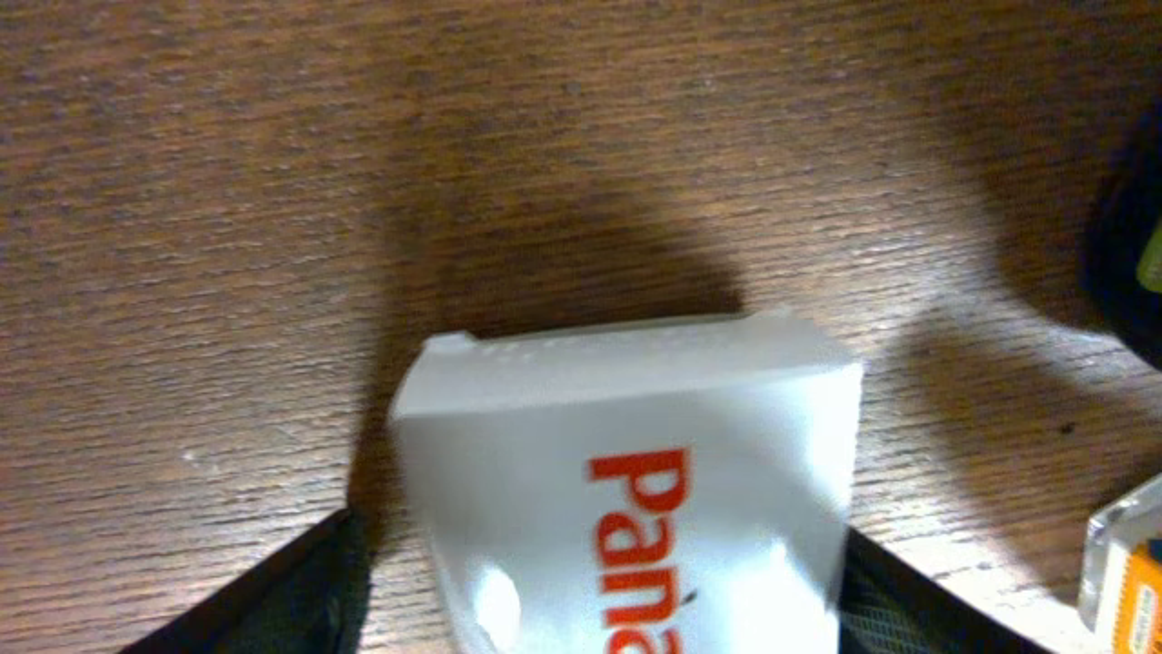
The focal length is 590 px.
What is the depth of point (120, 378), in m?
0.086
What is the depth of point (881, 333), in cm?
8.9
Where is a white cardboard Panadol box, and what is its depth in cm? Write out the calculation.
Position in the image: (627, 453)
Opposite edges: (407, 483), (850, 483)
Apparent size = 850 − 407 = 443 px
Physical size ≈ 5.3 cm
Depth = focal length × physical size / apparent size = 590 × 5.3 / 443 = 7.1 cm
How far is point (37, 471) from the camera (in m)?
0.091
